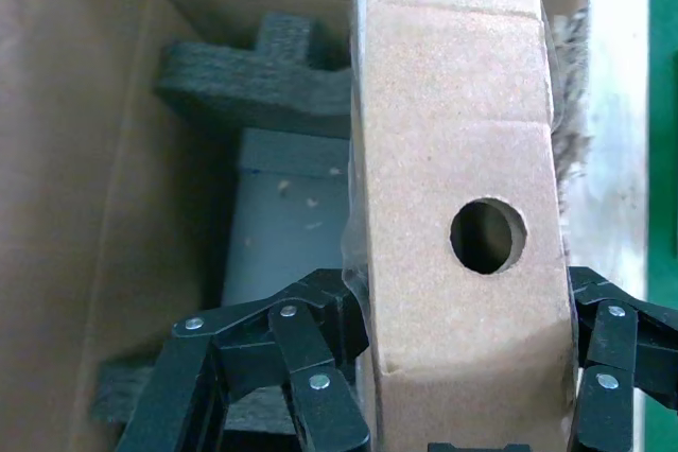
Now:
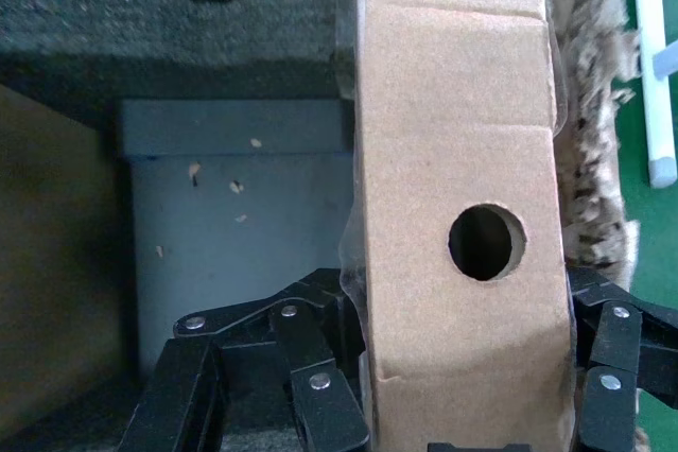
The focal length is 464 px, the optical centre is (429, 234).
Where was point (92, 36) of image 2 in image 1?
[244, 86]
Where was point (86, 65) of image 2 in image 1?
[233, 103]
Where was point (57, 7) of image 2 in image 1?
[225, 66]
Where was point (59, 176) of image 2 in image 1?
[193, 176]
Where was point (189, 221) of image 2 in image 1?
[274, 223]
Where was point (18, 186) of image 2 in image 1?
[168, 179]
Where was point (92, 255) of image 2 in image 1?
[202, 237]
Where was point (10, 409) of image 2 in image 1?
[135, 335]
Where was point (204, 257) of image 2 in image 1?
[280, 252]
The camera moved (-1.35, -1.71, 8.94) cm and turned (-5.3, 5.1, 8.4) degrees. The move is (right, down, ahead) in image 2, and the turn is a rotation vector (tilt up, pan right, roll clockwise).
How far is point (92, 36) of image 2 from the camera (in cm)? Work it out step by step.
Same point in image 1: (244, 86)
Lens distortion: small
Without the rotation = (244, 86) rotated by (5.3, -5.1, -8.4) degrees = (162, 64)
Shift in x = 162 - 92 = 70 px
Pixels from centre = 162 - 429 = -267 px
Depth = (focal length · move right - pixels from centre · move ahead) / shift = (464 · (-1.35) - (-267) · 8.94) / 70 = (-626.4 - (-2386.98)) / 70 = 1760.58 / 70 = 25.2 cm
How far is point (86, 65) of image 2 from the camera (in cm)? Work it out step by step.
Same point in image 1: (233, 103)
Lens distortion: small
Without the rotation = (233, 103) rotated by (5.3, -5.1, -8.4) degrees = (154, 84)
Shift in x = 154 - 86 = 68 px
Pixels from centre = 154 - 429 = -275 px
Depth = (focal length · move right - pixels from centre · move ahead) / shift = (464 · (-1.35) - (-275) · 8.94) / 68 = (-626.4 - (-2458.5)) / 68 = 1832.1 / 68 = 26.9 cm
